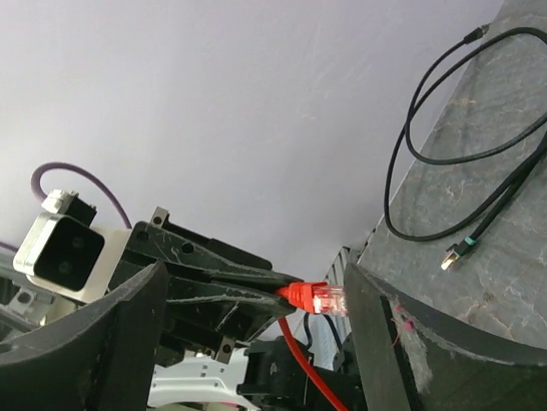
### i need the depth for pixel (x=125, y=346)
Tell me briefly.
Pixel (x=125, y=346) sits about 96 mm away.

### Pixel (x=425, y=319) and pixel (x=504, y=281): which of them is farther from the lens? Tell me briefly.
That's pixel (x=504, y=281).

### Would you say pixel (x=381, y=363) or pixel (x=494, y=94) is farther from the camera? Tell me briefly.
Pixel (x=494, y=94) is further away.

